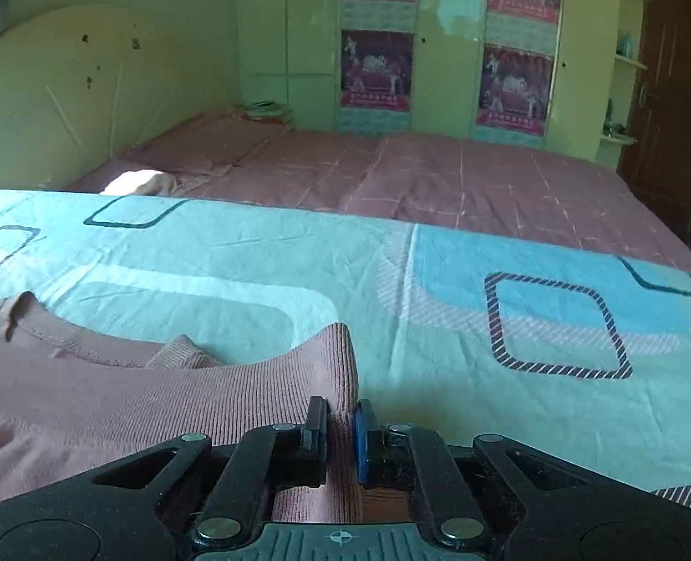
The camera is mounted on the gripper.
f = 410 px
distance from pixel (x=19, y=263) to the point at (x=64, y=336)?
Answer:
About 0.17 meters apart.
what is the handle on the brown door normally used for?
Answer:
it's used for opening and closing the door.
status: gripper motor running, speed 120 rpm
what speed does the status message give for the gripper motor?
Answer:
120 rpm
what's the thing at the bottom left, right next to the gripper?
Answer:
it's a pinkish-brown ribbed piece of clothing, like a sweater.
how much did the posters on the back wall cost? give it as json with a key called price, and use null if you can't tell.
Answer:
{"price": null}
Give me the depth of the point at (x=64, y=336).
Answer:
It's roughly 0.24 meters from the lens.
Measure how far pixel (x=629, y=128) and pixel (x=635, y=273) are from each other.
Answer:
I get 2.62 meters.
